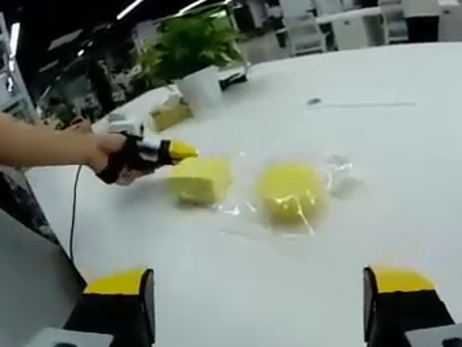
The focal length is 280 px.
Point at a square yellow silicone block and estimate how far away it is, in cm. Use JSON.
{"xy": [198, 181], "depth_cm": 40.2}
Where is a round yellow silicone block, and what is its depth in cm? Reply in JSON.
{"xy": [291, 190], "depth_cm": 32.5}
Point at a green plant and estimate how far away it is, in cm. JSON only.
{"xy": [193, 43], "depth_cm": 82.5}
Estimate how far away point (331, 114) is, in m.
0.559
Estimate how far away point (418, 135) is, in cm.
38.6
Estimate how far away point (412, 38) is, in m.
2.309
